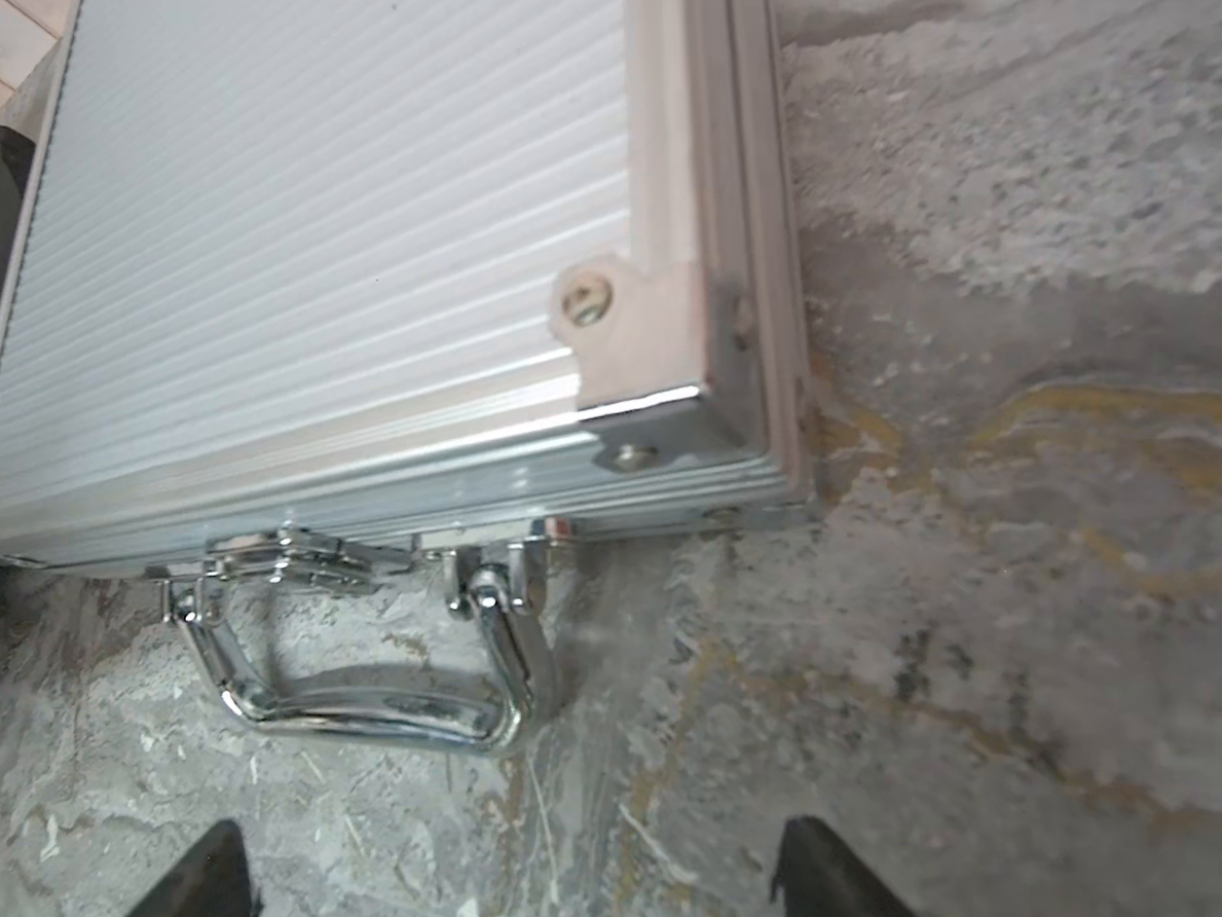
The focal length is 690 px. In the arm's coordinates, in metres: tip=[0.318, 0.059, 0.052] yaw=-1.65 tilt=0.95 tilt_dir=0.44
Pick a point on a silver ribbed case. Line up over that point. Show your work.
Silver ribbed case: pixel (323, 181)
Spot straight below the gripper: (657, 824)
Gap right in the image ≈ -0.034 m
Gap up in the image ≈ 0.108 m
Image right, in the arm's axes = (cos(yaw), sin(yaw)) = (cos(-1.65), sin(-1.65)) = (-0.079, -0.997)
Image up, in the arm's axes = (-sin(yaw), cos(yaw)) = (0.997, -0.079)
Move = gap right × image right + gap up × image up = -0.034 × (-0.079, -0.997) + 0.108 × (0.997, -0.079) = (0.110, 0.025) m
New position = tip + move = (0.318, 0.059) + (0.110, 0.025) = (0.428, 0.084) m
Length of the move = √(0.110² + 0.025²) = 0.113 m
Lined up before the move (within 0.02 m)? 0.113 ≥ 0.02, so no
